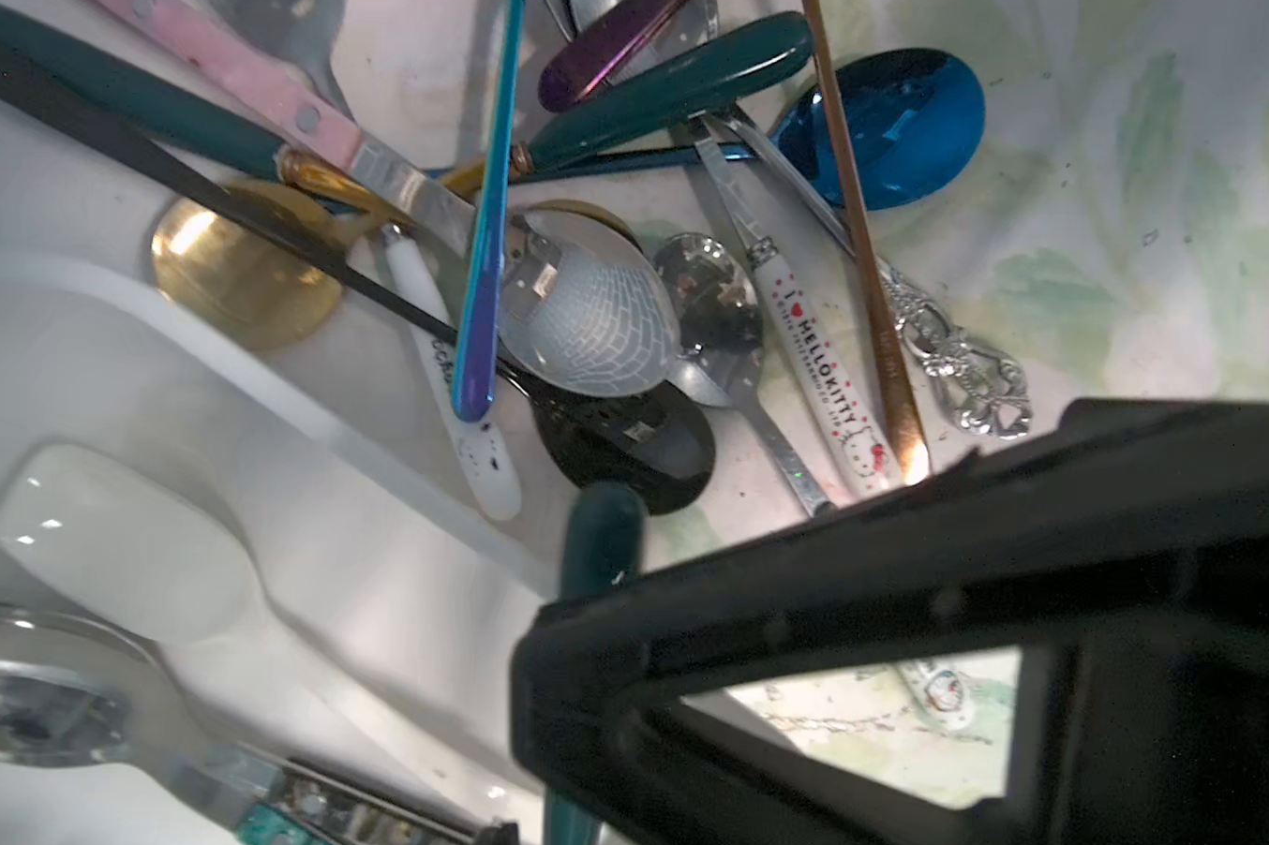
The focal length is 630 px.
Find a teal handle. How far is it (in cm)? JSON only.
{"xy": [754, 55], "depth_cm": 16.7}
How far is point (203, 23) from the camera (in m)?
0.164
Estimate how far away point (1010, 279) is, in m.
0.203
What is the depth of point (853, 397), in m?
0.198
